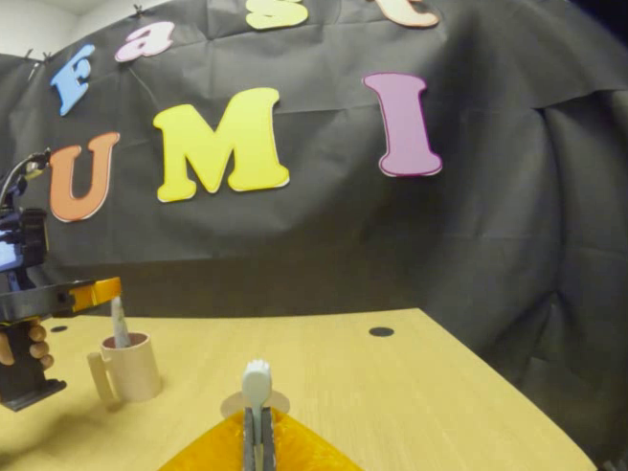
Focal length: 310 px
The point at (160, 410) appears at a camera distance of 31.8 centimetres.
The camera's distance to the point at (505, 363) is greater than its distance to the point at (332, 400) by 32.3 centimetres.
Between the point at (75, 331) and the point at (77, 348), the greater distance from the camera belongs to the point at (75, 331).
Along the camera's viewing axis, the point at (179, 237) is 74.3 centimetres out.
In camera coordinates, the point at (429, 240) has a depth of 71.3 centimetres.
